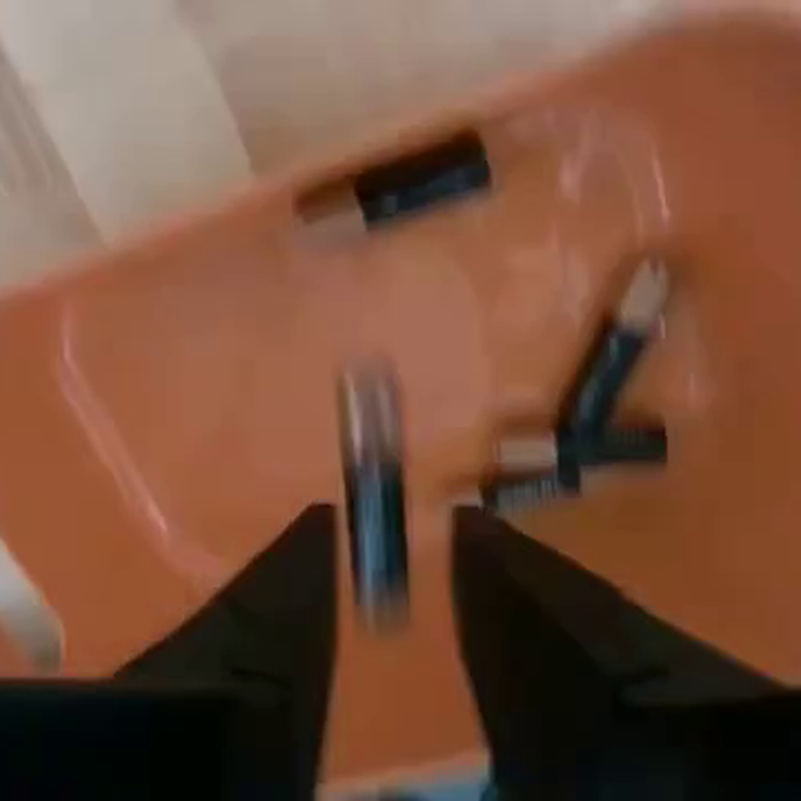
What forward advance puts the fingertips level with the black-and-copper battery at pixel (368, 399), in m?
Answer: About 0.106 m along the axis.
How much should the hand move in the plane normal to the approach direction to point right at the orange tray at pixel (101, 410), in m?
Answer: Move the gripper 0.081 m to the left and 0.023 m down.
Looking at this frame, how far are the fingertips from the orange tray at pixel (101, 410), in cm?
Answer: That's about 13.9 cm.
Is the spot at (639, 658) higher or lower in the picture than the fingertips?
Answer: The spot at (639, 658) is lower in the picture.
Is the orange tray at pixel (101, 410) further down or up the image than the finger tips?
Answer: The orange tray at pixel (101, 410) is further up in the image.
